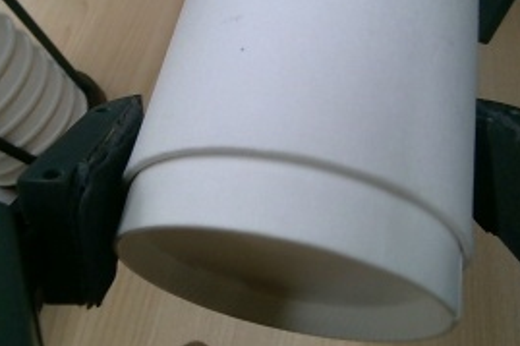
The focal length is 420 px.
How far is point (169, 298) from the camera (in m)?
0.22
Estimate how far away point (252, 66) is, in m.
0.07
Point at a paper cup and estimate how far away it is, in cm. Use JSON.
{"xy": [296, 219], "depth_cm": 5.8}
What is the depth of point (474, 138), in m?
0.08
